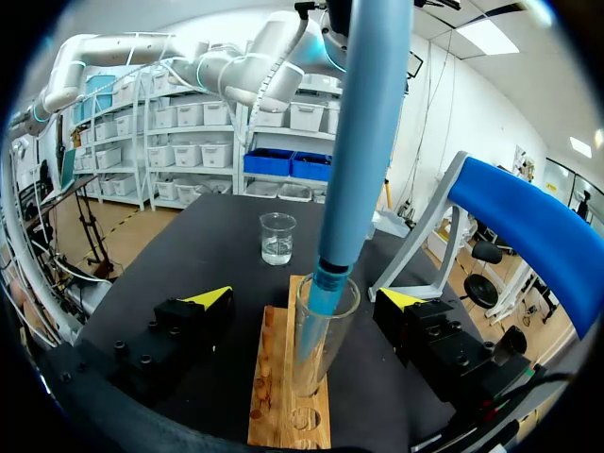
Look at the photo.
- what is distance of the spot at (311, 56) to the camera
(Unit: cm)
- 21.7 centimetres
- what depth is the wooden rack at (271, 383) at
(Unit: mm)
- 157 millimetres
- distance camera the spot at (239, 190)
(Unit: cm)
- 182.1 centimetres
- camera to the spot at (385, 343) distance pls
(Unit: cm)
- 23.6 centimetres
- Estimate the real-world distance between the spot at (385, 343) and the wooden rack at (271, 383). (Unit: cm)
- 17.3 centimetres
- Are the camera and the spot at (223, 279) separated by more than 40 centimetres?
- no
